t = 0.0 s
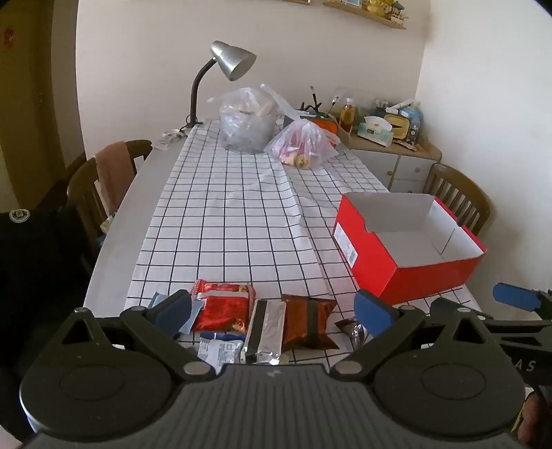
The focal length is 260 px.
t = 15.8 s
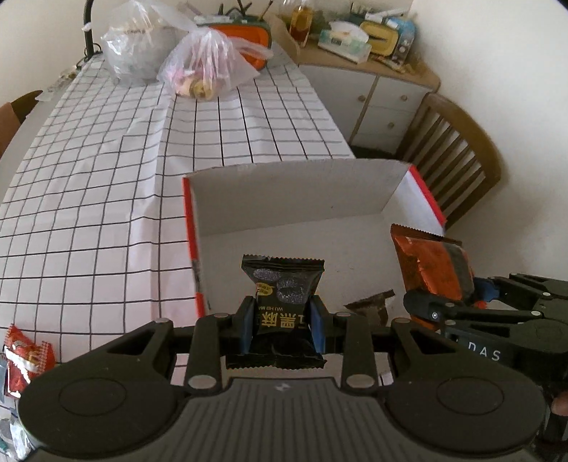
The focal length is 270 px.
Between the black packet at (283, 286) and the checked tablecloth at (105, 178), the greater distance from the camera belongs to the checked tablecloth.
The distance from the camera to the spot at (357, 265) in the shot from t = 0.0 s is 45.0 cm.
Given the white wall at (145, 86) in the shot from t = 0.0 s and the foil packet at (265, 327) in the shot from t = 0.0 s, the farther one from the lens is the white wall.
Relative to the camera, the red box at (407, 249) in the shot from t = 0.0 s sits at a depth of 54.6 cm.
